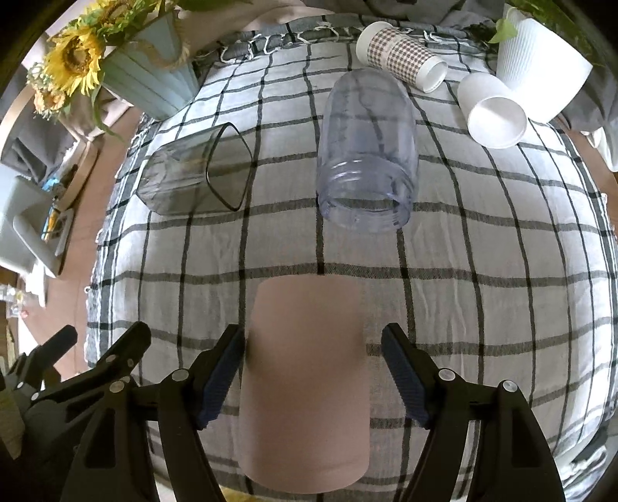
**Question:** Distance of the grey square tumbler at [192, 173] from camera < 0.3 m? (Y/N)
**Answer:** Y

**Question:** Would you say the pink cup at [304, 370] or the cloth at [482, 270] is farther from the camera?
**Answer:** Between the pink cup at [304, 370] and the cloth at [482, 270], the more distant from the lens is the cloth.

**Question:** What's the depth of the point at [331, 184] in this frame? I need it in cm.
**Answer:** From where the picture was taken, the point at [331, 184] is about 12.8 cm away.

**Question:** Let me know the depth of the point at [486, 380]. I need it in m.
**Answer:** Relative to the camera, the point at [486, 380] sits at a depth of 0.124 m.

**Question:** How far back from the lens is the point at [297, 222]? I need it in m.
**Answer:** The point at [297, 222] lies at roughly 0.181 m from the camera.

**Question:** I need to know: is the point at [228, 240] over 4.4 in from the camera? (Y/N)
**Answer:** Y

